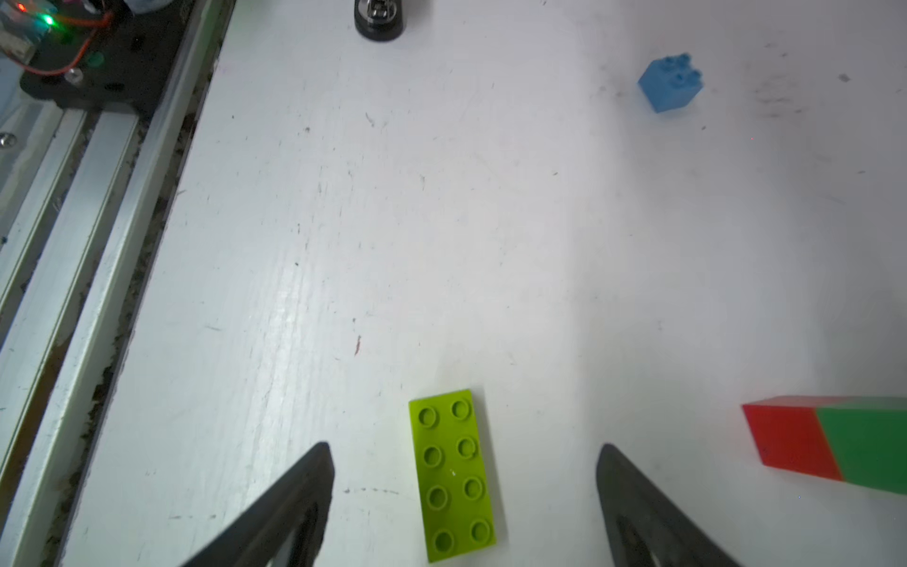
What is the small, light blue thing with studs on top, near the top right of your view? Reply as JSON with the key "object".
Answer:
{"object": "toy building brick"}
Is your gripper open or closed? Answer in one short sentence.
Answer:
My gripper is open.
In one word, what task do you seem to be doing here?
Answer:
Grasping
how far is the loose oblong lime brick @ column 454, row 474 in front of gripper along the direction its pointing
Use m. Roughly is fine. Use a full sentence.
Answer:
In the pointing direction, the distance still to close between the jaws and the loose oblong lime brick @ column 454, row 474 is 0.04 metres.
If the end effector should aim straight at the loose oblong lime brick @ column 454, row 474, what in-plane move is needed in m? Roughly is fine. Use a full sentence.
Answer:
To face the loose oblong lime brick @ column 454, row 474 head-on, the hand should translate 0.00 metres left and 0.06 metres down.
